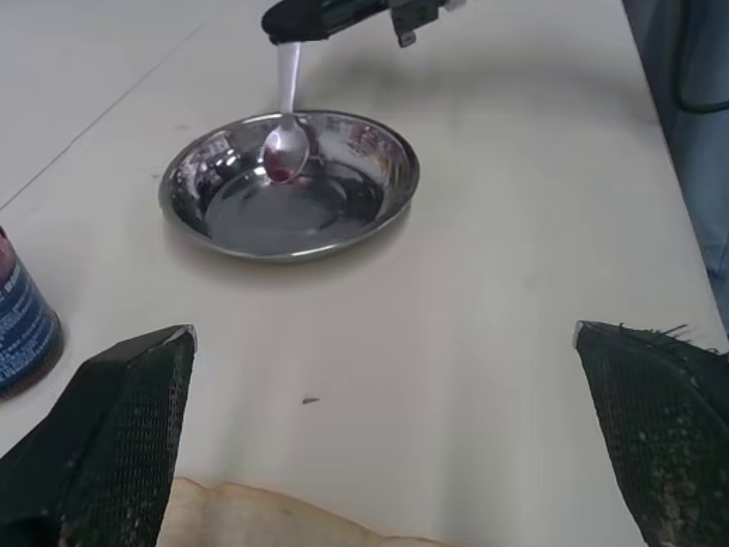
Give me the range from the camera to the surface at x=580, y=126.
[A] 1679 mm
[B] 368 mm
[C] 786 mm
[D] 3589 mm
B
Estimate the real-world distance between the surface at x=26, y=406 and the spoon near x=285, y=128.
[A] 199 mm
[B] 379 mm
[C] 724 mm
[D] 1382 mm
A
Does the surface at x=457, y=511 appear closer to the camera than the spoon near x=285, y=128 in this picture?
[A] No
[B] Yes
B
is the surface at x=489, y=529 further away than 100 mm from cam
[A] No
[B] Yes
B
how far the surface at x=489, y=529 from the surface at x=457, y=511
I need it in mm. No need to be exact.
12 mm.
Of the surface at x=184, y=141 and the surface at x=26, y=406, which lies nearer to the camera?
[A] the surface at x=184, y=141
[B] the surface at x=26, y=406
B
